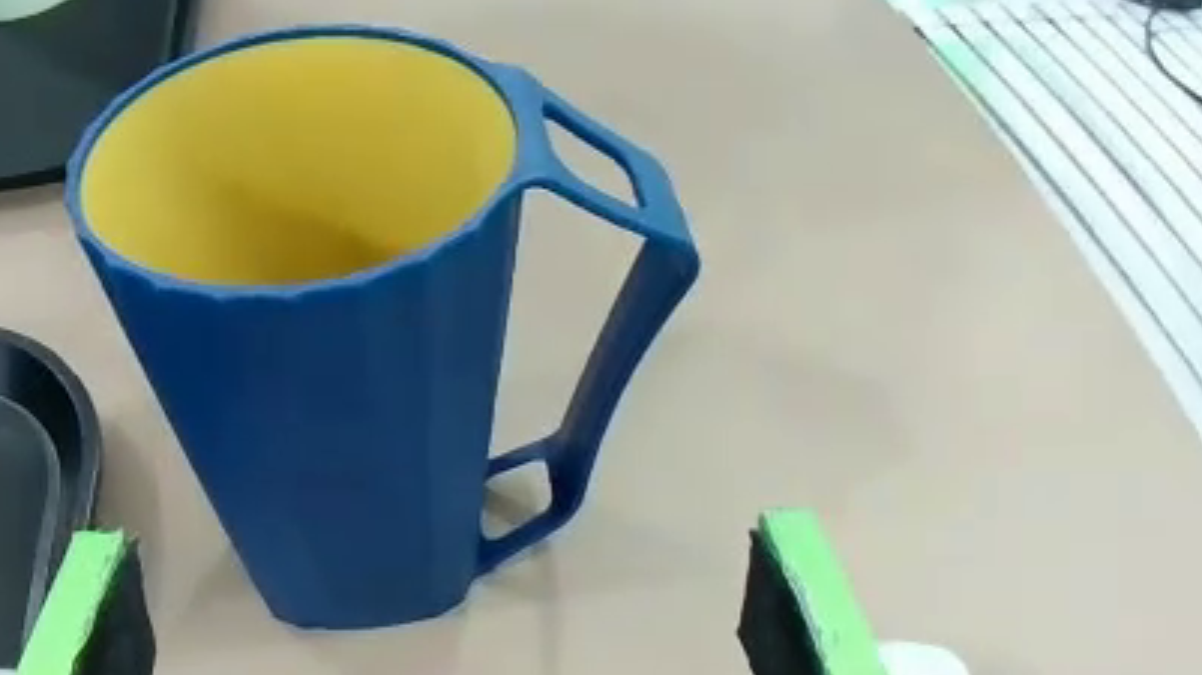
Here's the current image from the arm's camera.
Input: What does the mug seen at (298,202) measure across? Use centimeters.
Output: ~9.6 cm
